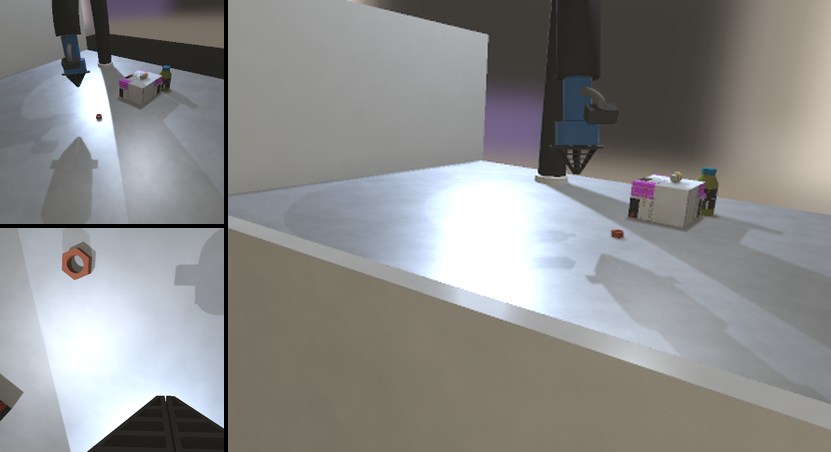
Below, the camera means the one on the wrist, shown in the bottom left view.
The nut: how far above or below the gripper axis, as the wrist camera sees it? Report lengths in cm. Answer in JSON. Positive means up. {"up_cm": 4.6}
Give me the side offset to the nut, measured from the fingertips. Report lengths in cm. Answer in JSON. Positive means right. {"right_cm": -6.6}
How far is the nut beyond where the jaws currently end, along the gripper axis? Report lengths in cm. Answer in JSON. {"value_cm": 10.0}
